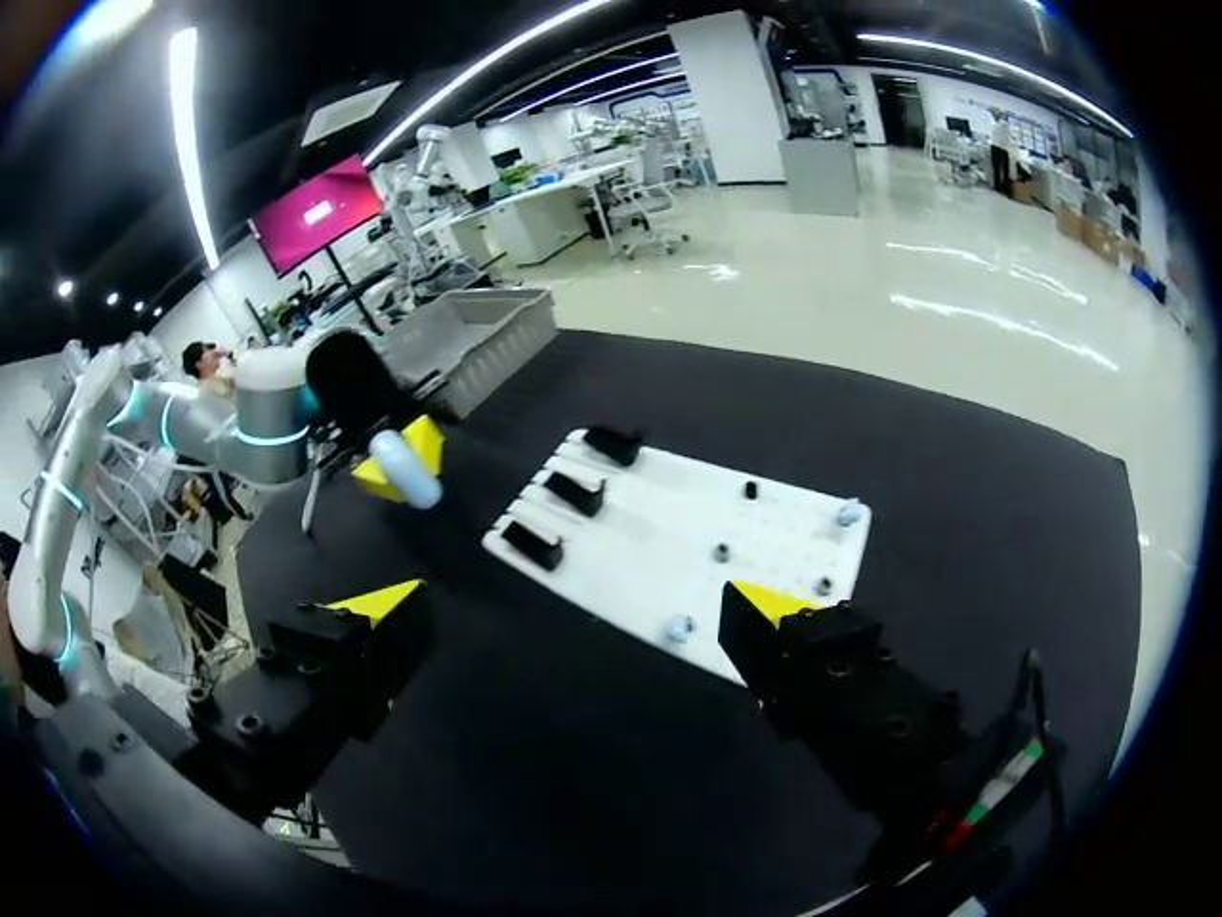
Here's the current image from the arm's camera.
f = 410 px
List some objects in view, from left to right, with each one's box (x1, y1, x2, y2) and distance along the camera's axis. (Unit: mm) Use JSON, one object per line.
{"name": "pink monitor screen", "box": [252, 157, 382, 275], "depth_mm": 1244}
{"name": "light blue plastic part", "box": [370, 430, 443, 510], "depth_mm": 216}
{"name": "gray plastic crate", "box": [380, 288, 558, 418], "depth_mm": 770}
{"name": "white desk", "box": [414, 210, 495, 269], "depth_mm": 3509}
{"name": "white desk", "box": [451, 159, 634, 266], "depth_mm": 3337}
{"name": "white plastic board", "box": [483, 430, 871, 684], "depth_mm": 292}
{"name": "black plastic clip", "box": [502, 522, 563, 571], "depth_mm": 306}
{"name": "black plastic clip", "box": [544, 472, 607, 518], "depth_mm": 334}
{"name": "black plastic clip", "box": [584, 426, 643, 468], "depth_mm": 357}
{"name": "office chair", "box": [607, 141, 689, 260], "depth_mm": 2791}
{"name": "light blue plastic part", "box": [666, 615, 695, 644], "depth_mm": 244}
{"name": "light blue plastic part", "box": [836, 499, 865, 527], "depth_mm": 251}

